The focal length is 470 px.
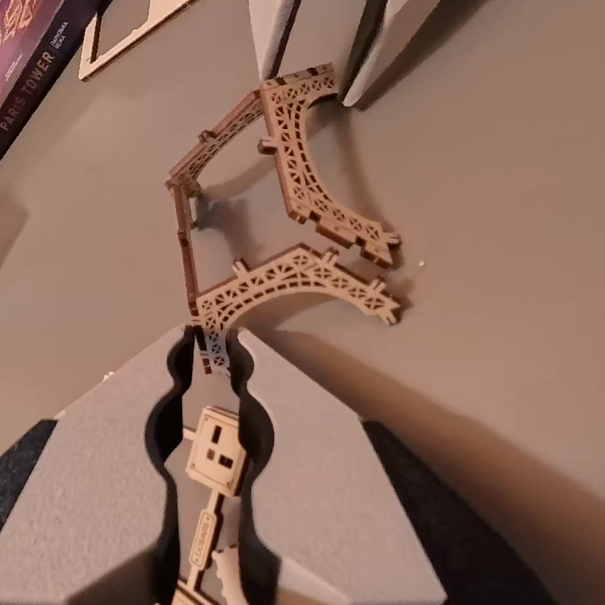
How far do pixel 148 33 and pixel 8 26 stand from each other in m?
0.135

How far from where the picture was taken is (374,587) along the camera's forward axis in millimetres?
63

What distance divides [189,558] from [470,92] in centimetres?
15.7

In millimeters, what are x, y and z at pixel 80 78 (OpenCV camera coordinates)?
(-121, -117, 259)

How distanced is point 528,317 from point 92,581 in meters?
0.104

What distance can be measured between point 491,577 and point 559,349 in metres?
0.058

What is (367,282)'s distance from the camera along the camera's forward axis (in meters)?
0.131

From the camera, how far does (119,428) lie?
0.281ft

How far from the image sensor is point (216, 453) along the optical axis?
14.1 centimetres

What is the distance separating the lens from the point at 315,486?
7.9 cm

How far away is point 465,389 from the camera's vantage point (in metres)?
0.118

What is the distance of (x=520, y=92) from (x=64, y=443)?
131 mm

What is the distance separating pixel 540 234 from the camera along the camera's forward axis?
12.1cm

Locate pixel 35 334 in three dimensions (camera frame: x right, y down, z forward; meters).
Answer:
(-0.143, 0.018, 0.230)

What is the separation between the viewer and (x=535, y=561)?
10.0 centimetres

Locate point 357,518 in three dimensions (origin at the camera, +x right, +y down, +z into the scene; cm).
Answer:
(0.9, 3.5, 7.4)

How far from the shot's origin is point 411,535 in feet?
0.239
